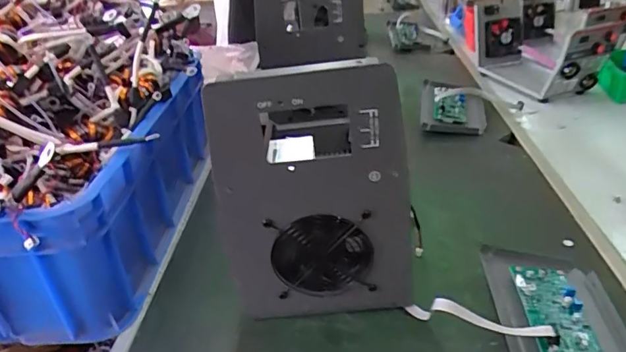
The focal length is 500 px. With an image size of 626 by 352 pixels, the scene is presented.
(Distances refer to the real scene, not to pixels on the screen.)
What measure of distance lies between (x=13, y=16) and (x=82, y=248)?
51.2 centimetres

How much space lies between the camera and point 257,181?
51.6cm

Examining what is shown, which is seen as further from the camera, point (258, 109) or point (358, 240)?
point (358, 240)

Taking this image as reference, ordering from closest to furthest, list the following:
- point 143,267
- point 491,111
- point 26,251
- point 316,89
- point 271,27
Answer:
point 316,89
point 26,251
point 143,267
point 271,27
point 491,111

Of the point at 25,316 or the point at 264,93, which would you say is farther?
the point at 25,316

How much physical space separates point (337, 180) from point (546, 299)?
0.902 feet

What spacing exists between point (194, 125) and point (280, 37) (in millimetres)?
236

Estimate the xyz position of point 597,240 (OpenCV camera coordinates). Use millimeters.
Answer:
(380, 87, 665)

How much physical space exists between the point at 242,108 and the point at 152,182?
1.157 ft

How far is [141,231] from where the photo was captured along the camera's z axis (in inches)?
27.37

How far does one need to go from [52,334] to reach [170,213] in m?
0.249

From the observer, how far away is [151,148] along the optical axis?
72.4 cm

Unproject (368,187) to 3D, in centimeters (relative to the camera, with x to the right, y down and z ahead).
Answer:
(5.6, 1.2, 50.9)

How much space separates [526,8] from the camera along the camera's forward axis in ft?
4.384

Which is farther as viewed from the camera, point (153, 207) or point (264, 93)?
point (153, 207)

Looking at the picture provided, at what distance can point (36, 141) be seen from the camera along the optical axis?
0.650 metres

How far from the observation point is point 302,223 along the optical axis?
54.3 centimetres

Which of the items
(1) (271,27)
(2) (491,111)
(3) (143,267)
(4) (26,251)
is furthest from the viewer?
(2) (491,111)

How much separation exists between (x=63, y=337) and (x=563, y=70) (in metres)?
1.017

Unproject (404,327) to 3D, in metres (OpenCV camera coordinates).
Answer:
(0.107, 0.178, 0.584)

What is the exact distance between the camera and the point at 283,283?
0.580 meters

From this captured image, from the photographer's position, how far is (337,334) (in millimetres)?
584

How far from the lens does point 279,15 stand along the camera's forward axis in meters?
0.909
